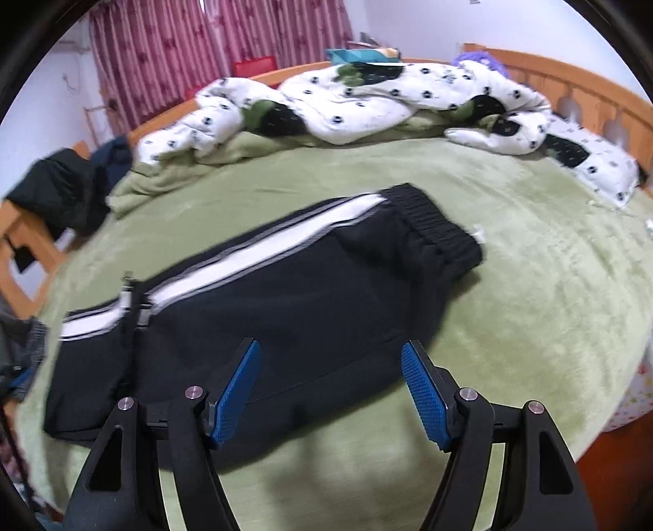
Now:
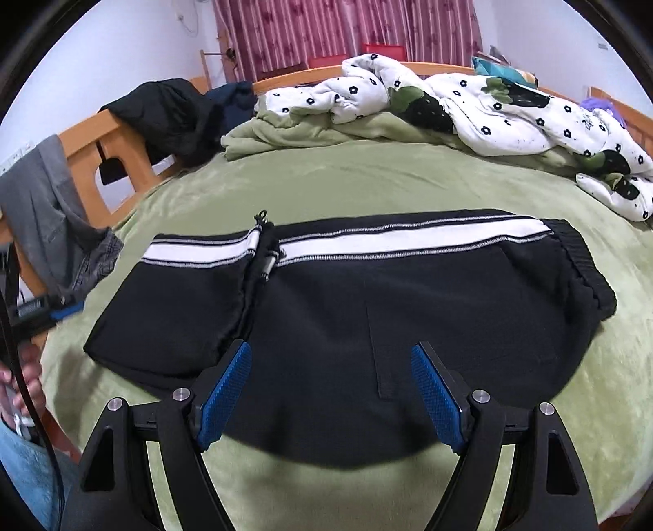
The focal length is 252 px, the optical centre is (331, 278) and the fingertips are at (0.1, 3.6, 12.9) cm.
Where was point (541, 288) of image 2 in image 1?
[381, 263]
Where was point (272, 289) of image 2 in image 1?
[150, 337]
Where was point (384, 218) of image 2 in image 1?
[223, 246]
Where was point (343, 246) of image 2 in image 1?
[194, 282]
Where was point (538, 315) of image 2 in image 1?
[381, 293]
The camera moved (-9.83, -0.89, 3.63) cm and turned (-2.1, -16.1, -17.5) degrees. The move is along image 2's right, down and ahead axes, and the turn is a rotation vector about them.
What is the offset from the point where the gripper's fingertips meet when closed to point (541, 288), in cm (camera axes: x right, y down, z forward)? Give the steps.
Match in image 1: (381, 263)
Lens distortion: too large to triangulate
Depth by eye ≈ 19.7 cm
Right of the camera ≈ 22.2 cm
Down from the camera ≈ 1.1 cm
Offset = (right, down, depth) - fingertips = (22.2, 1.1, 19.7) - (0.1, 3.6, 12.9) = (22.1, -2.5, 6.8) cm
Between the fingers? no
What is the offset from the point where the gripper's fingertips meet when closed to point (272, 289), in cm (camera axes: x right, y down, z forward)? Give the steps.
Match in image 1: (150, 337)
Lens distortion: too large to triangulate
Depth by eye ≈ 26.1 cm
Right of the camera ≈ -6.3 cm
Down from the camera ≈ 1.2 cm
Offset = (right, down, depth) - fingertips = (-6.3, 1.2, 26.1) - (0.1, 3.6, 12.9) = (-6.4, -2.4, 13.2) cm
Between the fingers? no
